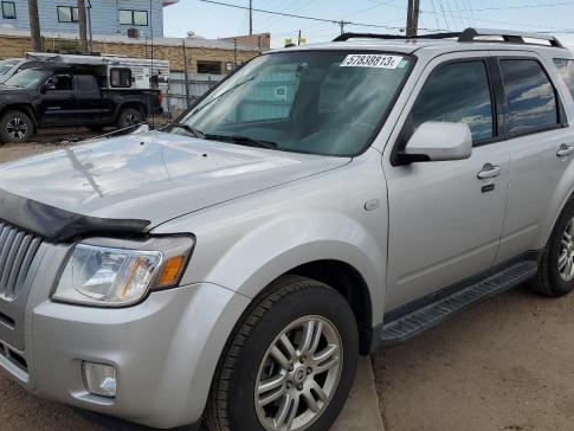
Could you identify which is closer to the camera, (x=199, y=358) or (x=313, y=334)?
(x=199, y=358)

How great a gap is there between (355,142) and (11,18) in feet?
165

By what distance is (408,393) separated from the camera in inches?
127

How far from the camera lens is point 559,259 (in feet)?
14.6

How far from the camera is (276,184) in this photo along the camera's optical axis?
98.9 inches

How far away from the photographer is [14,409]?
296 centimetres

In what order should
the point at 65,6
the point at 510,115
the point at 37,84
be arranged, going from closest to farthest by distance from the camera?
the point at 510,115 < the point at 37,84 < the point at 65,6

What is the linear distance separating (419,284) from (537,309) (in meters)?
1.73

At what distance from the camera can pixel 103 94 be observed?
48.5 ft

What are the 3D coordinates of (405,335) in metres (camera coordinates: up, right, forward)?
(-0.60, 0.59, 3.00)

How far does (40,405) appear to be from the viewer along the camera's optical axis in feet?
9.81

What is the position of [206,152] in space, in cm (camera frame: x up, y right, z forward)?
(32, -40, 303)

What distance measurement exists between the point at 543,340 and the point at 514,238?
0.72 m

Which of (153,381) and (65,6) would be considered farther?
(65,6)

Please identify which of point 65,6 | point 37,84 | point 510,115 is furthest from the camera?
point 65,6

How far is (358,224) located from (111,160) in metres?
1.21

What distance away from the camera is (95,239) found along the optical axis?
2138mm

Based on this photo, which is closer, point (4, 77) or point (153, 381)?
point (153, 381)

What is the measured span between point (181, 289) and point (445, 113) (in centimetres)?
193

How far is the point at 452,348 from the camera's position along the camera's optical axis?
12.4 feet

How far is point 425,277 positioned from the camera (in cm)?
319

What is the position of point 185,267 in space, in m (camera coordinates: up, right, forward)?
(-0.18, -0.36, 2.12)

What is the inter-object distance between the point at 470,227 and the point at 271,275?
4.96ft
